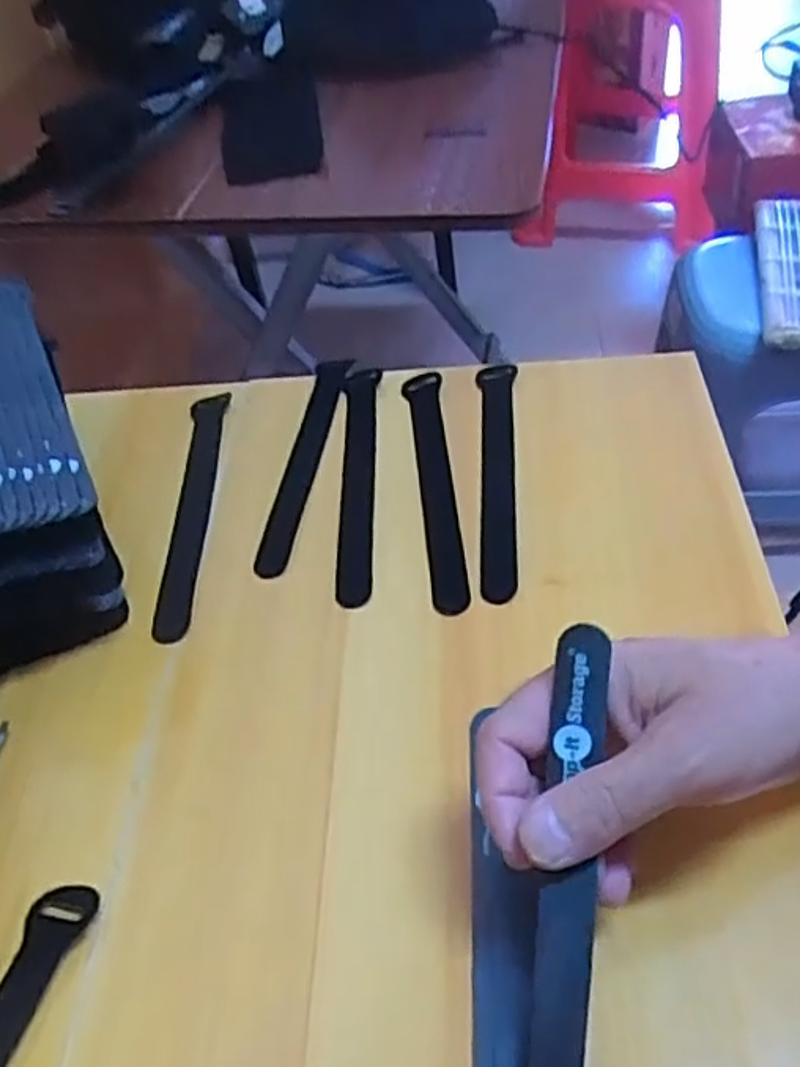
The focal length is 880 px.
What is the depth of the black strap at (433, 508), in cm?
50.2
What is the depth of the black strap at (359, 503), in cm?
50.9
